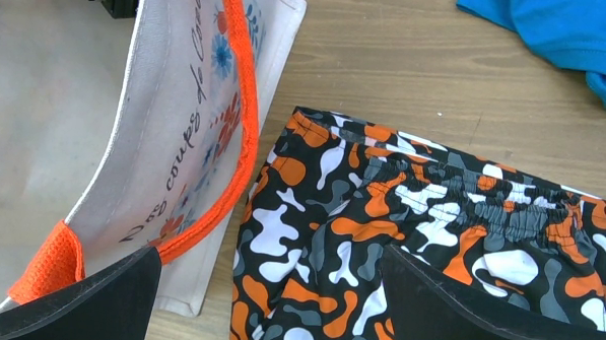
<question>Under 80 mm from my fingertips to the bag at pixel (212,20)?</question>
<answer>no</answer>
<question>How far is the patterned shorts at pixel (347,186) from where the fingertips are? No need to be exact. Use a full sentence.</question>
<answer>The Euclidean distance from the gripper fingertips to the patterned shorts at pixel (347,186) is 228 mm.</answer>
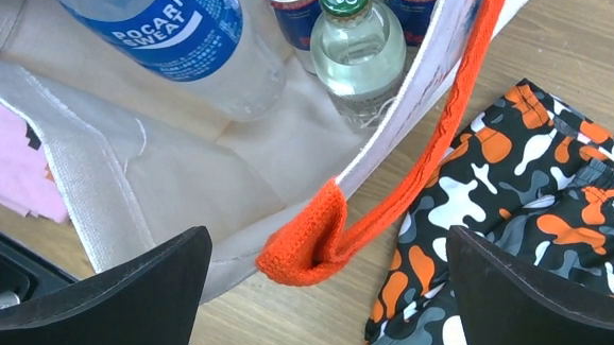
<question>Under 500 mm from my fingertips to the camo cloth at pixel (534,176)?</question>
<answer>yes</answer>
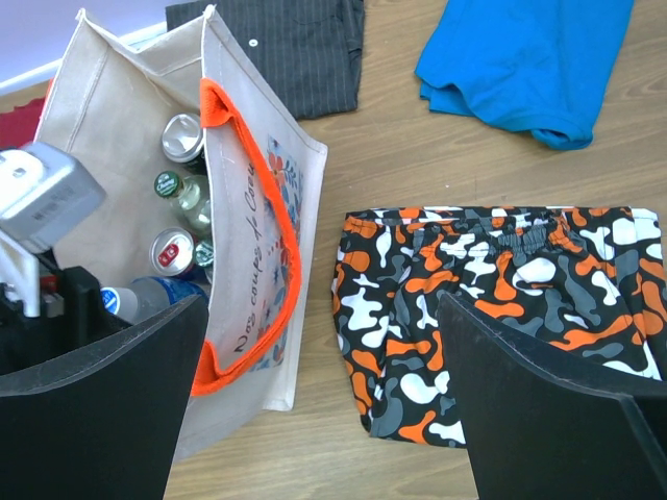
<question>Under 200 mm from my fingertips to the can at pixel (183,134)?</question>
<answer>no</answer>
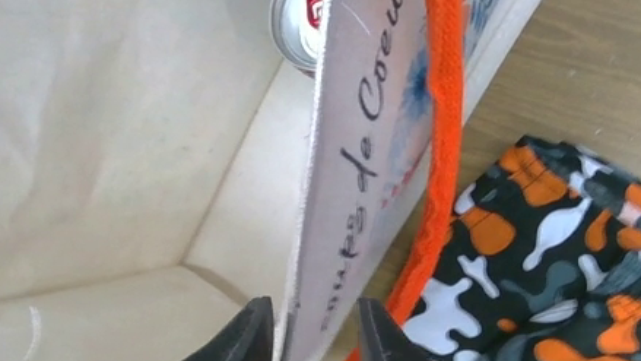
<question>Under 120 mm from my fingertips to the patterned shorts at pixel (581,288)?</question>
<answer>no</answer>
